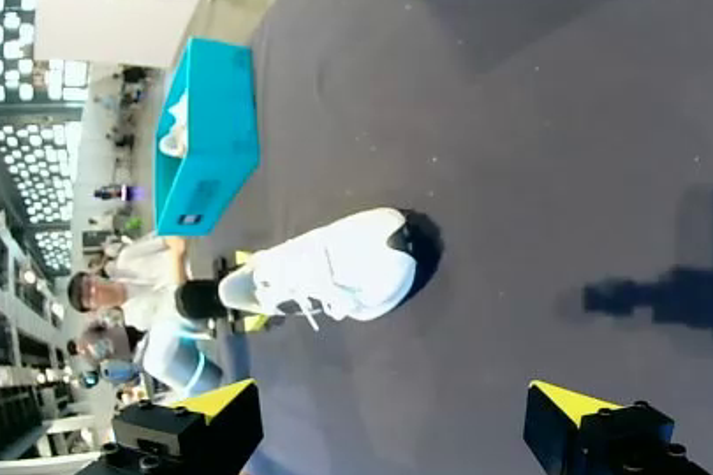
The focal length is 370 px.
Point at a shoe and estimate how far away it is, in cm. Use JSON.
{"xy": [352, 268], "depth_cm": 33.9}
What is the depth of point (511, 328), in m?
0.30
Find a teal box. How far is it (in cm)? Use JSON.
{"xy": [196, 189], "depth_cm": 63.0}
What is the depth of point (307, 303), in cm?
38.5
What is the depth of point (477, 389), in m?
0.33
